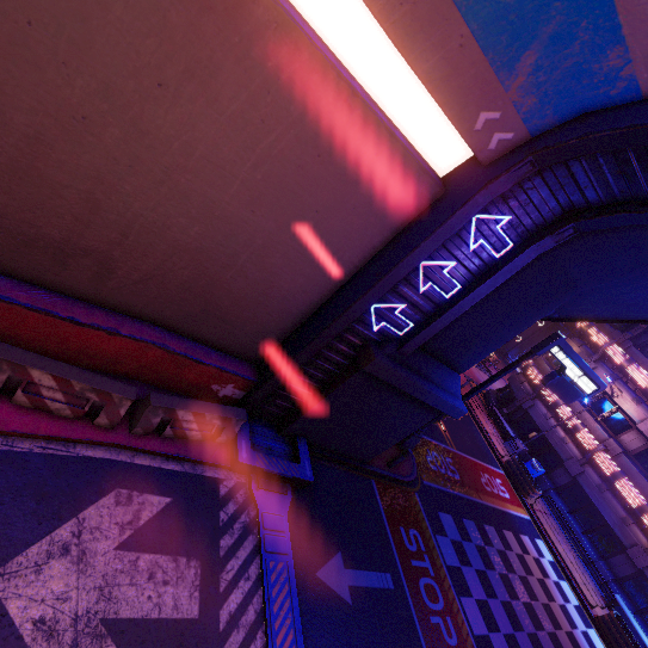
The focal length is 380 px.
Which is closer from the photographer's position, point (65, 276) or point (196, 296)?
point (65, 276)

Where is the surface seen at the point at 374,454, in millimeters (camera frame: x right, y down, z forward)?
(1626, 4270, 13003)

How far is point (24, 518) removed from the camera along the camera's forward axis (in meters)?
5.90

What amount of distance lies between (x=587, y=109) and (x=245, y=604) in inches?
421

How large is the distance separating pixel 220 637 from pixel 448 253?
27.9 feet

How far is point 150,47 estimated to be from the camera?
489 cm

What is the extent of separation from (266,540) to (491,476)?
1718 cm

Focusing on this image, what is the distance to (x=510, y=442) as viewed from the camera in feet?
89.0

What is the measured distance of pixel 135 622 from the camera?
20.2 ft

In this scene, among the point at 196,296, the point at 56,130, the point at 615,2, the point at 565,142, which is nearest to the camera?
the point at 615,2

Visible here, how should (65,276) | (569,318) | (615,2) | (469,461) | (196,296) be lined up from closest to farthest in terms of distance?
(615,2)
(65,276)
(196,296)
(569,318)
(469,461)

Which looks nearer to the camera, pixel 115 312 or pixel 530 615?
pixel 115 312

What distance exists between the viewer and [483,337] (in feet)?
35.1

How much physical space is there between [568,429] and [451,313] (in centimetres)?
2257

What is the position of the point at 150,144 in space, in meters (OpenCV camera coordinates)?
(-2.74, -2.84, 5.77)

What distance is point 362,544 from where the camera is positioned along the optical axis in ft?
36.2

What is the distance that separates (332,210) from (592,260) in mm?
6358

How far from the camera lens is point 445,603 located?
476 inches

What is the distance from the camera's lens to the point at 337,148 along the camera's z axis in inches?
266

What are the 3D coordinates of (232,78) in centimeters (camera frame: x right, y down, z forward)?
(-138, -368, 546)

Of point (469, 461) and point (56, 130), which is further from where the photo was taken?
point (469, 461)

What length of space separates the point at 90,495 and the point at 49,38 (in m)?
7.05

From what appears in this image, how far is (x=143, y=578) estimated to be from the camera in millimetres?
6616
